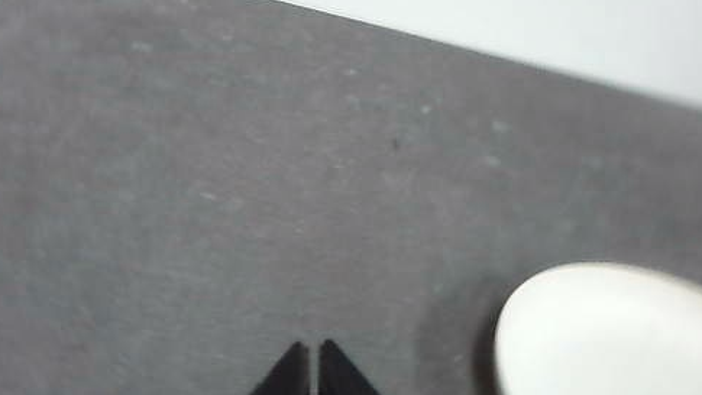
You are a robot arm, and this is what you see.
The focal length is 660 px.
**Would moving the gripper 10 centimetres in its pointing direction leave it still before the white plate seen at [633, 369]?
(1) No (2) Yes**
(2)

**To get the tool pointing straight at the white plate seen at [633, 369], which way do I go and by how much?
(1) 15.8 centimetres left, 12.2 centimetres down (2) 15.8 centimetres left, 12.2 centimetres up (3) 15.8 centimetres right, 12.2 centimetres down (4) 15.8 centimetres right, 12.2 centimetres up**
(3)

